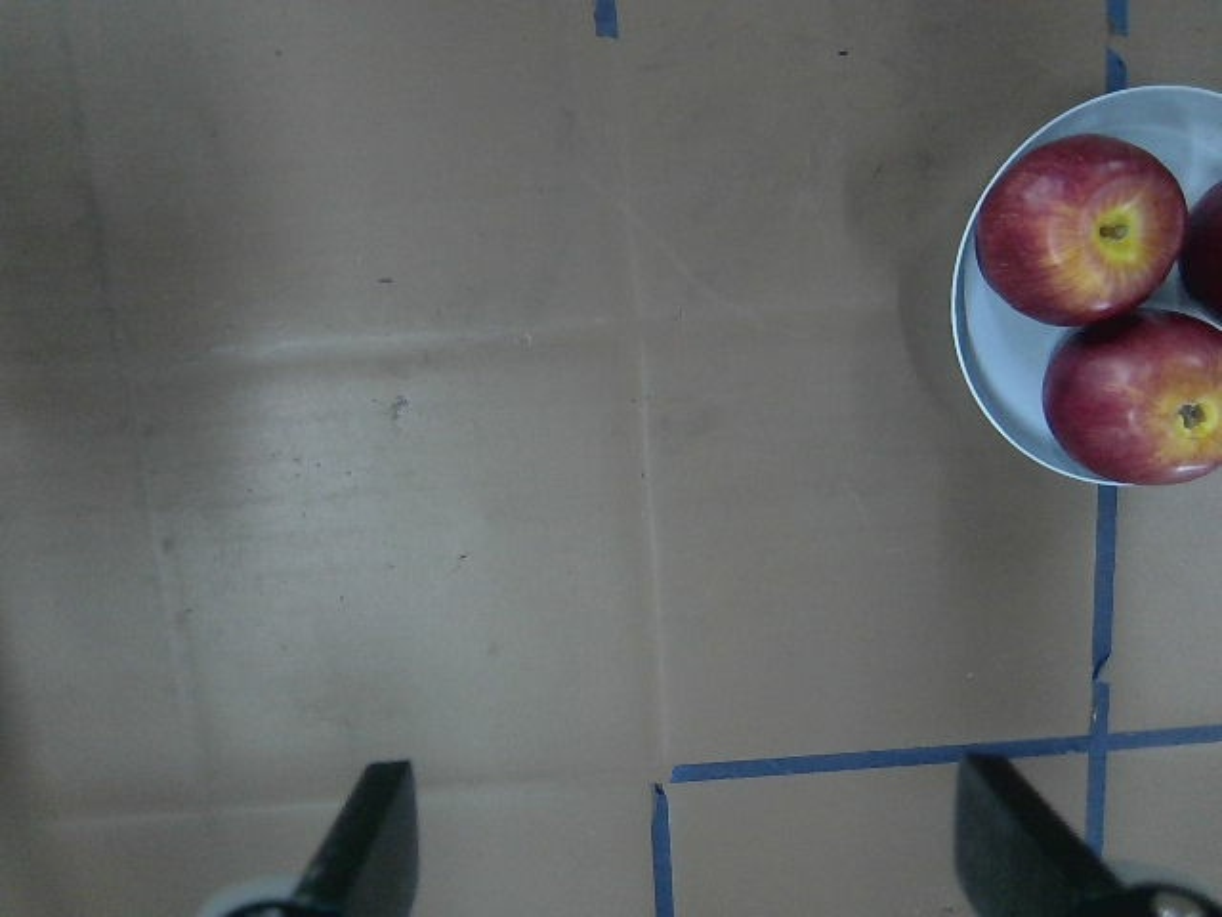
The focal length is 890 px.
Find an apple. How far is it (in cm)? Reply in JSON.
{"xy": [1079, 228], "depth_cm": 35.3}
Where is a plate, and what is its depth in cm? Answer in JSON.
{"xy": [1003, 348], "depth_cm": 42.2}
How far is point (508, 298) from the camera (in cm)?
42.9
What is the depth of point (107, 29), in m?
0.406
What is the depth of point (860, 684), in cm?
46.4
